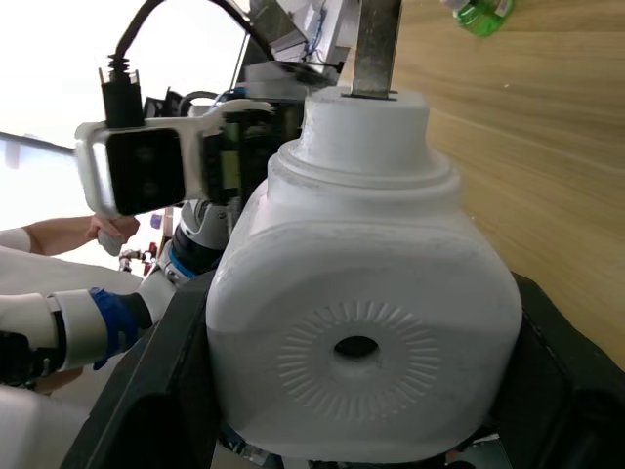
> Q: distance between point 396,144 and point 464,53 (mm)?
~414 mm
> I'm wondering how far point 390,362 is from point 16,356. In mm, please.
~302 mm
> How far away does point 396,144 sit from the point where this was shot (mm)?
~63 mm
